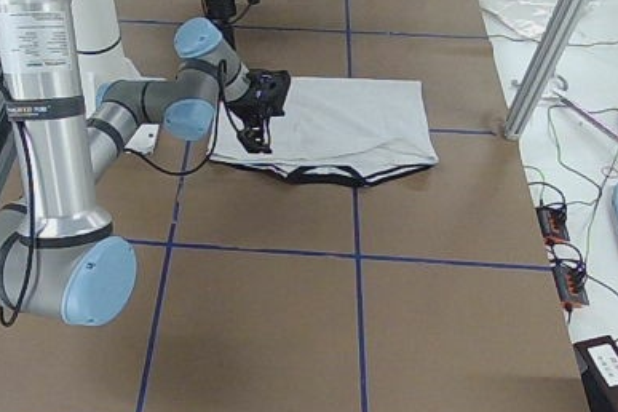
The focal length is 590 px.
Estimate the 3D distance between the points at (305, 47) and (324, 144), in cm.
41.2
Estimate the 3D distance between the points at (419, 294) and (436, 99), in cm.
61.3
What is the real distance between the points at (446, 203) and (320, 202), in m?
0.28
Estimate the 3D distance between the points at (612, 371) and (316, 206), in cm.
66.2
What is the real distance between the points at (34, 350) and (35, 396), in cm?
9.6
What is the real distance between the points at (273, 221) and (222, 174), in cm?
17.9
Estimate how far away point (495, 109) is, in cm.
149.5
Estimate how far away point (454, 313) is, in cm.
116.1
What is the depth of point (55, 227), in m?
0.70
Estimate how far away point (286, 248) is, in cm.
125.4
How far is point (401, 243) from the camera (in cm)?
126.1
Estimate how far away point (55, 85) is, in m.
0.66
